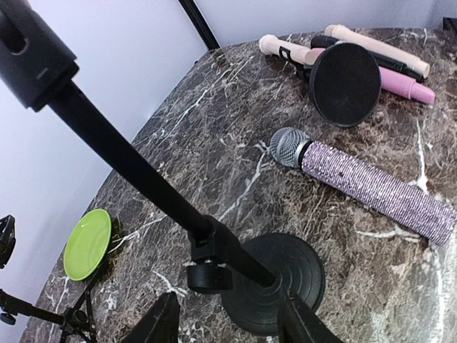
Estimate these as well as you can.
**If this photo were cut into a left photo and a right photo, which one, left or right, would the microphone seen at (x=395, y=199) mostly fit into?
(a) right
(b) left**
a

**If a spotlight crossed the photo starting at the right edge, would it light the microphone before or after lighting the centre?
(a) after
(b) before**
b

